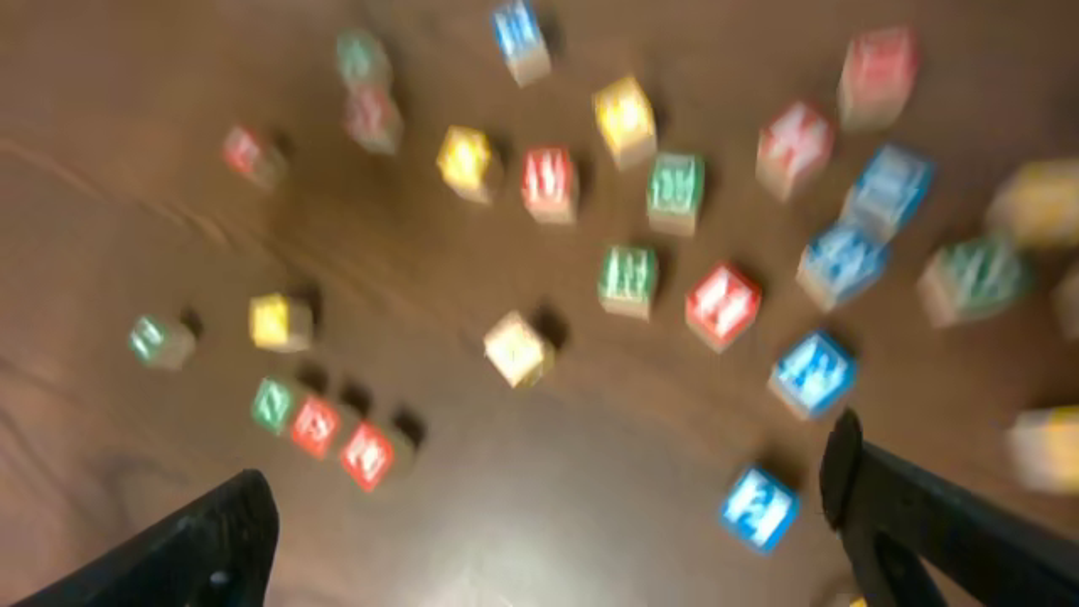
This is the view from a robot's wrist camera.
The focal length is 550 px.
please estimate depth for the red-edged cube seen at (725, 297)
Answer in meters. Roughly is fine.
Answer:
0.31 m
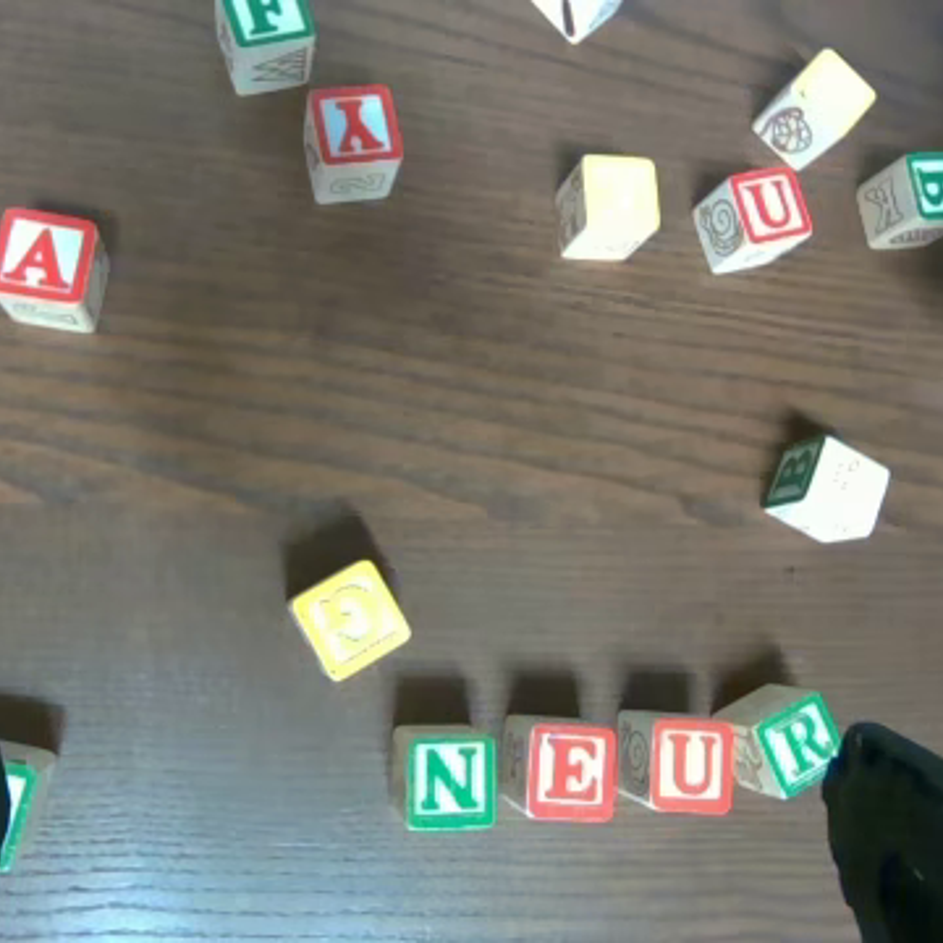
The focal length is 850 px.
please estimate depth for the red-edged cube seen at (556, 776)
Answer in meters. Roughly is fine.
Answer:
0.28 m
